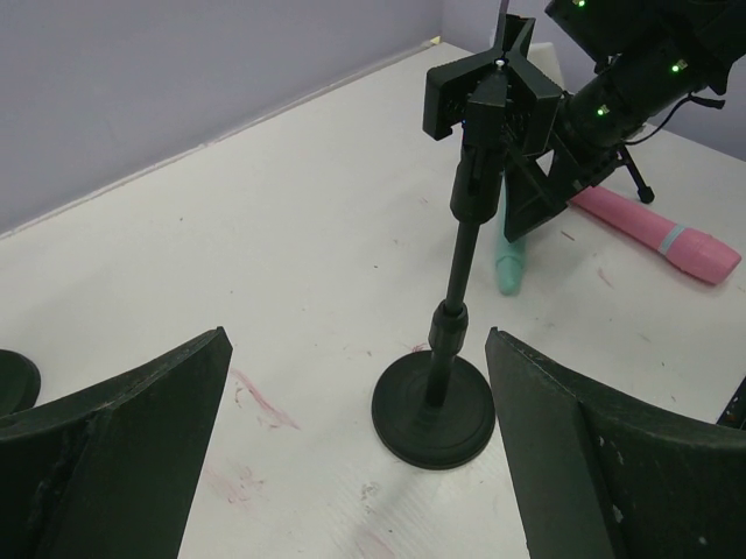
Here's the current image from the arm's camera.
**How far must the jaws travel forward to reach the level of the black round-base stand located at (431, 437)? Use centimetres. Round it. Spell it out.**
seven centimetres

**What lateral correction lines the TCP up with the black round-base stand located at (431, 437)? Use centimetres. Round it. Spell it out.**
right five centimetres

